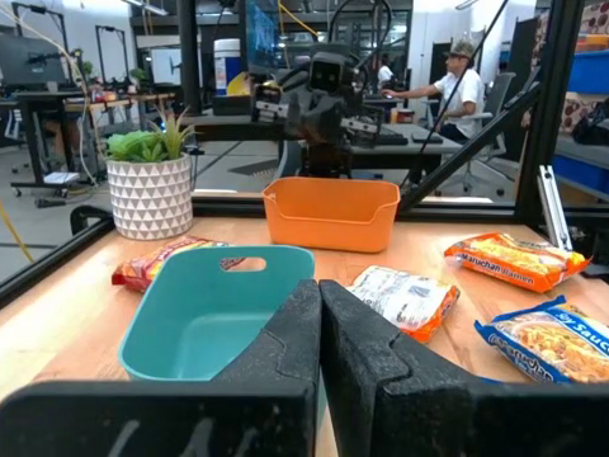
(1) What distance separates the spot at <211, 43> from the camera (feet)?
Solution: 4
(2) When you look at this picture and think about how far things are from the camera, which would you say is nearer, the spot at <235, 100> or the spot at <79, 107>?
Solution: spot at <235, 100>
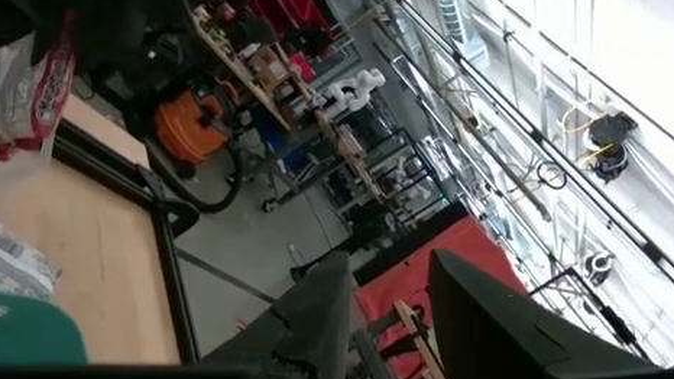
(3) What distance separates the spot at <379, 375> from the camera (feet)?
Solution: 9
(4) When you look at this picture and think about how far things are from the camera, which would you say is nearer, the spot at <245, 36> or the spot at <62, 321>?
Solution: spot at <62, 321>
